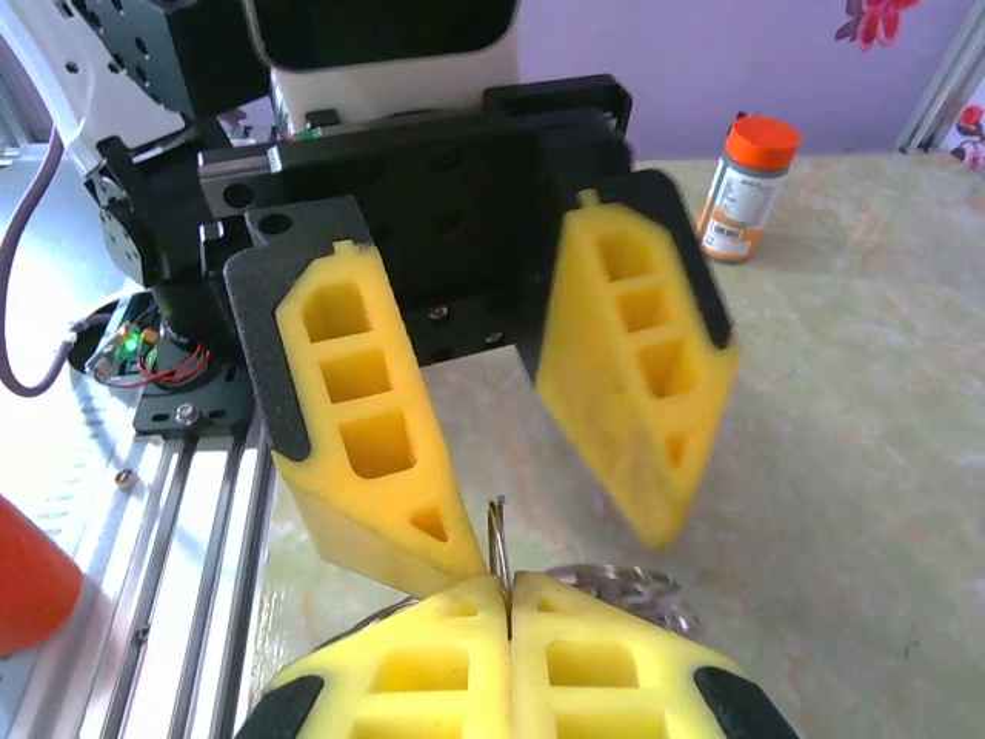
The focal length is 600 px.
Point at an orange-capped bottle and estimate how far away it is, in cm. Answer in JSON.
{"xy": [747, 185], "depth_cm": 46.5}
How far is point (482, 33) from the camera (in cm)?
11.5
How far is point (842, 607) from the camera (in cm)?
32.0
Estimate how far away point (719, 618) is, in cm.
31.4
